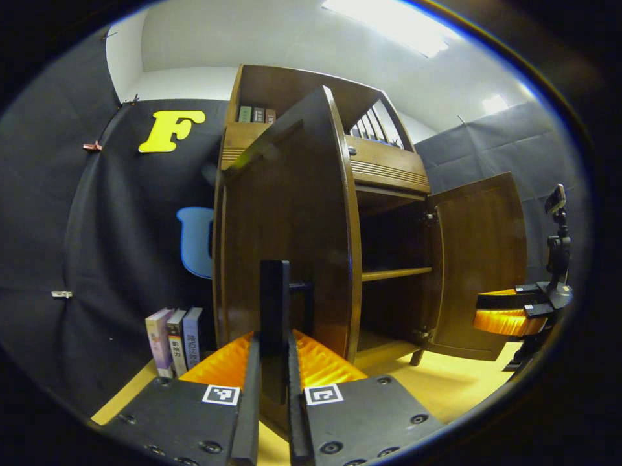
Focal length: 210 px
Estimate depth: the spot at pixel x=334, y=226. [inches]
Roughly 5.7 inches.
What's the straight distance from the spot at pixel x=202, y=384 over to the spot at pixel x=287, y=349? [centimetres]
Roughly 5.7 centimetres.
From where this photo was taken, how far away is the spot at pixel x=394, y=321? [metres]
Roughly 0.634 metres.
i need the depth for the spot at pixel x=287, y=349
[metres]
Roughly 0.102 metres.
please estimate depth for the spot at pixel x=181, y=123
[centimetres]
Roughly 68.7 centimetres.
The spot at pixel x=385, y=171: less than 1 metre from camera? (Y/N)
Y.
